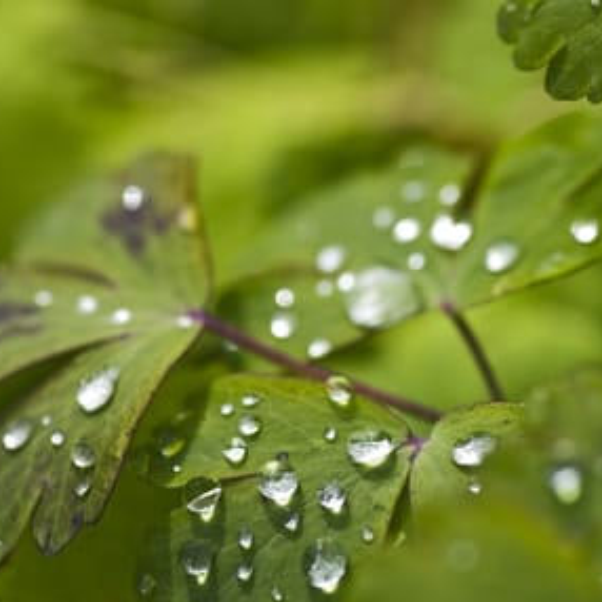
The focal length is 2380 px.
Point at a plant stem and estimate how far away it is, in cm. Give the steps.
Pixel: (308, 367)
Edges: (188, 314), (440, 417)
Apparent size = √((440 − 188)² + (417 − 314)²) = 272 px
Real size ≈ 2.0 cm
Distance from the camera = focal length × real size / apparent size = 2380 × 2.0 / 272 = 17.5 cm
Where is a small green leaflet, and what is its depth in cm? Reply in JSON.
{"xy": [45, 314], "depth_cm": 17.8}
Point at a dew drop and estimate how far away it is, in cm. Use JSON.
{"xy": [382, 297], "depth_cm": 17.6}
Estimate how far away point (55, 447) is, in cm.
16.1
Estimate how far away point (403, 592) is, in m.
0.132
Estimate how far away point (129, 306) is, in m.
0.177
